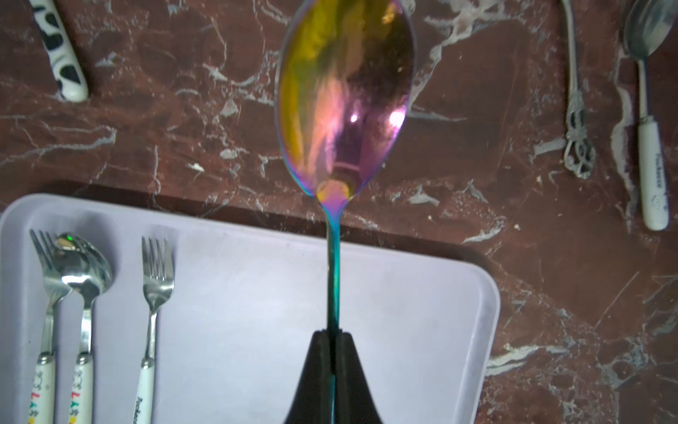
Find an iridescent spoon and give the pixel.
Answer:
(345, 95)

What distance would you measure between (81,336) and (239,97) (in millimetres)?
217

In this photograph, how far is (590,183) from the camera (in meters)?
0.198

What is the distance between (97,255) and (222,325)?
0.102 meters

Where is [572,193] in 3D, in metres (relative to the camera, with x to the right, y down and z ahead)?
(0.200, -0.012, 0.198)

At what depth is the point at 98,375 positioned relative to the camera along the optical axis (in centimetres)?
19.6

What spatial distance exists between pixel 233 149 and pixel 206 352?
0.157m

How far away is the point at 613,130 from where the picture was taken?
0.194 meters

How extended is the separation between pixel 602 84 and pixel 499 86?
0.278 ft

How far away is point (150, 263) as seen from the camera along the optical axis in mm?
188

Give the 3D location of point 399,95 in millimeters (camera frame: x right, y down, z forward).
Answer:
(28, -45, 101)

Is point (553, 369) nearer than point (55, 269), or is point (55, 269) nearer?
point (55, 269)

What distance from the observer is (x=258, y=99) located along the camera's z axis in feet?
0.596

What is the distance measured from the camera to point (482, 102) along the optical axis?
0.617 ft

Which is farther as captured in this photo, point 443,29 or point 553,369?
point 553,369

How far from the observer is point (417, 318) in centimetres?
20.2

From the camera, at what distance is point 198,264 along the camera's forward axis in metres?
0.190
